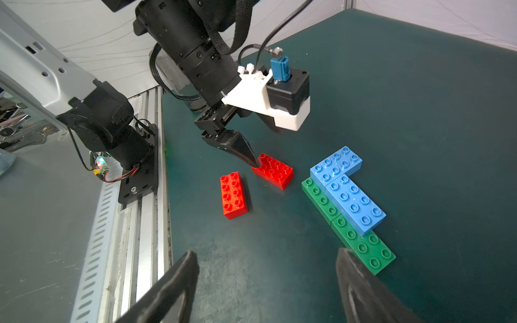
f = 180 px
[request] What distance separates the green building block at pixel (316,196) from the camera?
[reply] Roughly 257 mm.
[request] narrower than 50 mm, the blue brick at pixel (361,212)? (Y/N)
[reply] Y.
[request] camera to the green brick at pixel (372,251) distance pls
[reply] Roughly 210 mm.
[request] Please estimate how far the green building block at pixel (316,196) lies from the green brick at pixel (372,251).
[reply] Roughly 85 mm.
